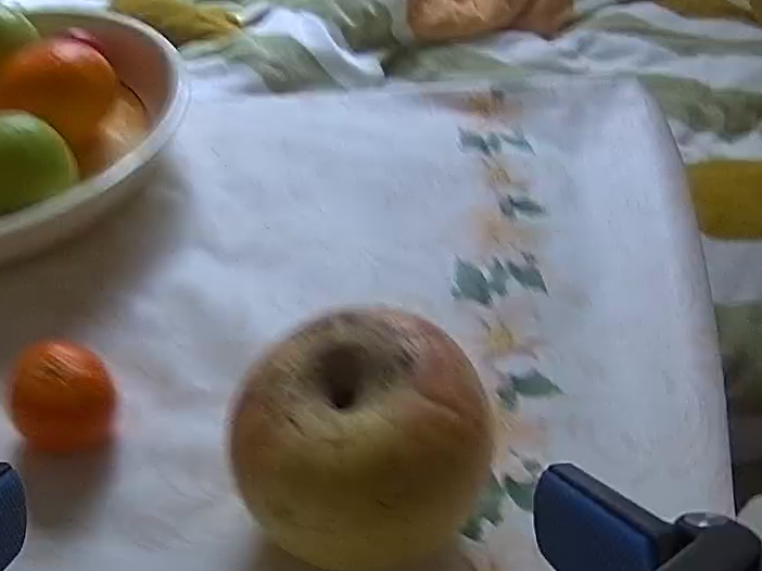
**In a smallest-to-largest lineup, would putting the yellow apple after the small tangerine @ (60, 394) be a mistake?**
No

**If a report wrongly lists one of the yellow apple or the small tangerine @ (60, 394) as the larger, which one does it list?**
The small tangerine

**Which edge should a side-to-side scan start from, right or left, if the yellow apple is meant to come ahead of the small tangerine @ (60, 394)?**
Right

